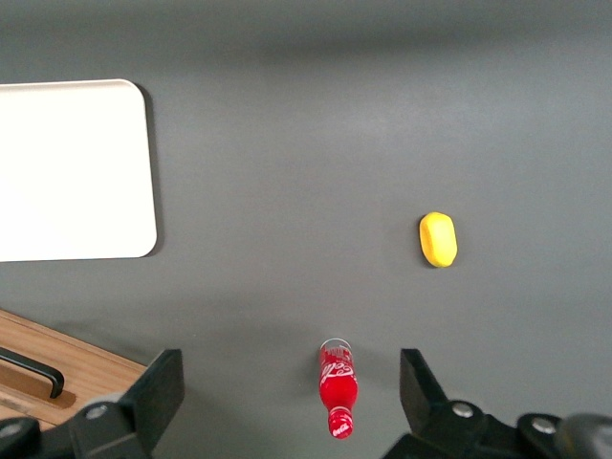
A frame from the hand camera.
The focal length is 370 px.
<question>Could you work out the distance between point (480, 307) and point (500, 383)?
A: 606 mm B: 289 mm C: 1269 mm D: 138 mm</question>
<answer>D</answer>
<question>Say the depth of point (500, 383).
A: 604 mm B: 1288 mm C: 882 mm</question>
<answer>A</answer>
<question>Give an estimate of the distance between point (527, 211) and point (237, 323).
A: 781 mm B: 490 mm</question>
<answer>B</answer>
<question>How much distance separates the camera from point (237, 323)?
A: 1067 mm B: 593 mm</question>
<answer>B</answer>
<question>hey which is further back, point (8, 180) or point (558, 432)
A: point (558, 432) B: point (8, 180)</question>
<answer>B</answer>
